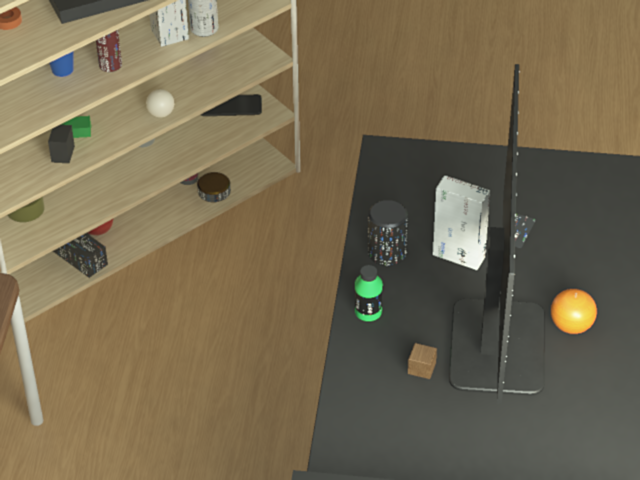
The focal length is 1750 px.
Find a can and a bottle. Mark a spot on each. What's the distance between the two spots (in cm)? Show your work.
Can: pixel (387, 232), depth: about 326.5 cm
Bottle: pixel (368, 294), depth: about 318.4 cm
Offset in the image plane: about 11.9 cm
Depth offset = 326.5 - 318.4 = 8.1 cm
Distance = sqrt(offset in the image plane^2 + depth offset^2) = sqrt(11.9^2 + 8.1^2) = 14.4 cm
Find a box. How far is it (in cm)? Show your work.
Location: (461, 222)
Edges: (435, 220), (486, 225)
Size in pixels = sqrt((486 - 435)^2 + (225 - 220)^2) = 51 px
Real size: about 9.8 cm
Distance from the camera = focal length * real size / size in pixels = 1750 * 9.8 / 51 = 336.3 cm
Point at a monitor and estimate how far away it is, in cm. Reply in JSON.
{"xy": [483, 326], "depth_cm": 310.8}
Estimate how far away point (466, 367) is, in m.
3.139
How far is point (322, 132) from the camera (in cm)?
466.6
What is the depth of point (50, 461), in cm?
389.9
